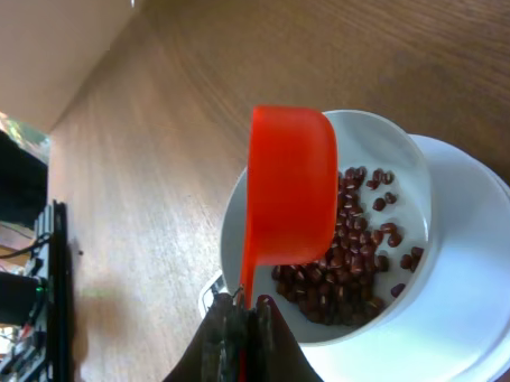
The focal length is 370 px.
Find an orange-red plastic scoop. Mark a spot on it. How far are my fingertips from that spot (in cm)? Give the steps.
Where the fingertips would meet: pixel (249, 313), depth ≈ 9.5 cm
Orange-red plastic scoop: pixel (291, 196), depth ≈ 9.9 cm
Forward = object depth - fingertip depth = 9.9 - 9.5 = 0.4 cm
Right of the fingertips ≈ 1.2 cm
Down from the fingertips ≈ -3.0 cm
Distance = √(forward² + right² + down²) = √(0.4² + 1.2² + (-3.0)²) = 3.3 cm
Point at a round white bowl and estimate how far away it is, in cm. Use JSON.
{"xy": [377, 146], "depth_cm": 19.8}
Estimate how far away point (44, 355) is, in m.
0.42
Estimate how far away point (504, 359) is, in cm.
15.8
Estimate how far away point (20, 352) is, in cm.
43.8
